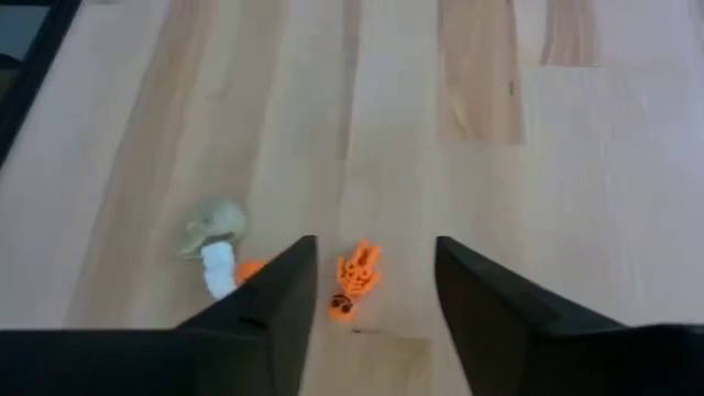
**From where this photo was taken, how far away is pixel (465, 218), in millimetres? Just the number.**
163

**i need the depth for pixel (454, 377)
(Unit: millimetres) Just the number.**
141

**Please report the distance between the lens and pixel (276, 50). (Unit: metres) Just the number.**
0.206

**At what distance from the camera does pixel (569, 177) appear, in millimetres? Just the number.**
166

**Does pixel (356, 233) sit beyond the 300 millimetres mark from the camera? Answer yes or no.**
No

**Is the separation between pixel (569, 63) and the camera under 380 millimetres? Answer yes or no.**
Yes

